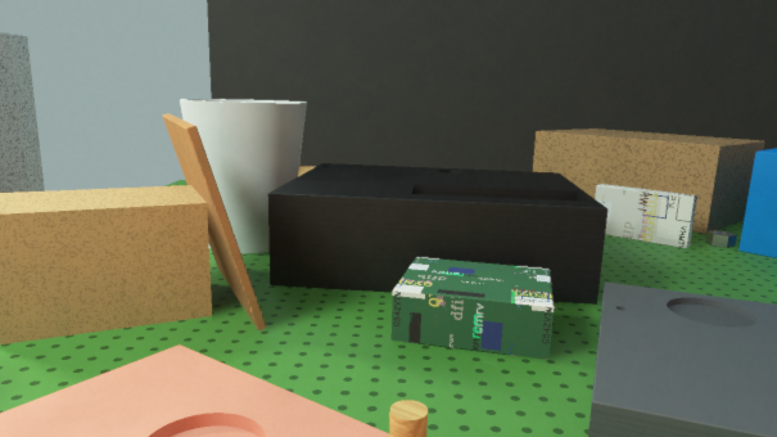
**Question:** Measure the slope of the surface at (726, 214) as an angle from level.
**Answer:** 90°.

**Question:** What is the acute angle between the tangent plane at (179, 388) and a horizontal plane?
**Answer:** 0°.

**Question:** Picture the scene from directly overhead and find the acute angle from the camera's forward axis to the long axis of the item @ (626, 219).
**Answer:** 51°.

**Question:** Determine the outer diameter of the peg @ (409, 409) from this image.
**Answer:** 1 cm.

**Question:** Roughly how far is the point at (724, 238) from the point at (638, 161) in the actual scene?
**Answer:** 12 cm.

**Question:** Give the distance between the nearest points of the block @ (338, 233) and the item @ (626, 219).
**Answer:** 6 cm.

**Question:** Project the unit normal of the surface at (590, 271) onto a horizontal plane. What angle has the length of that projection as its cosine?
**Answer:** 0°.

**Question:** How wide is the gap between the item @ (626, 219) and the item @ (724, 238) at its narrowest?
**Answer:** 2 cm.

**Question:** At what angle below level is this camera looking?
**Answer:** 12°.

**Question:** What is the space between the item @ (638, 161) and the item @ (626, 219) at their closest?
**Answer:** 6 cm.

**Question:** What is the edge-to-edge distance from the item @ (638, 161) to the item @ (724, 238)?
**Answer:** 3 cm.

